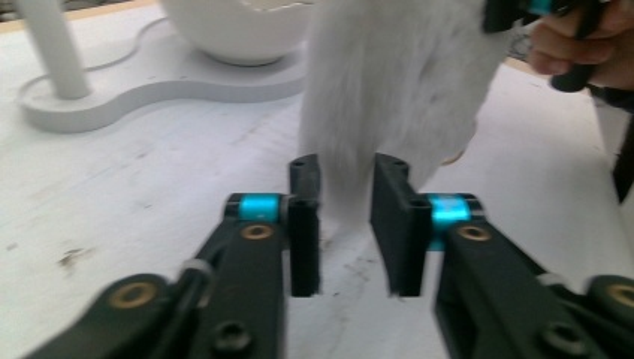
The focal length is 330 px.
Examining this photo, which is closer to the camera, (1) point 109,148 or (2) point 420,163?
(2) point 420,163

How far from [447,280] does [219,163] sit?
0.166m

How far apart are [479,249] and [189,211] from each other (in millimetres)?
151

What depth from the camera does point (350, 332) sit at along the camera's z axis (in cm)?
14.4

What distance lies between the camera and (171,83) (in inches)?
9.67

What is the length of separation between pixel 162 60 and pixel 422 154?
225mm

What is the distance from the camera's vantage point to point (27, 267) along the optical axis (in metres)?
0.142

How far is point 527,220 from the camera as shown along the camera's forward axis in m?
0.218

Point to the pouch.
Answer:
(388, 96)

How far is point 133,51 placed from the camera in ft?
0.883

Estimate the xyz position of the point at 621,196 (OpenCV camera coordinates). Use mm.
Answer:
(244, 14, 259)

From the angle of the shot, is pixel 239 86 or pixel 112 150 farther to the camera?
pixel 239 86

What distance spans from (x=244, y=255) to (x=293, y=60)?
0.273 meters

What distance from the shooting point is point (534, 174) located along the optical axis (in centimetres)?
26.0

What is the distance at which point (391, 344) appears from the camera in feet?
0.471

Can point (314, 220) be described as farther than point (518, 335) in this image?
Yes

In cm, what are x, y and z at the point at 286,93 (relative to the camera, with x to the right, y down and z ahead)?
(-2.6, -7.4, 27.8)

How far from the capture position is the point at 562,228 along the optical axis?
0.219m
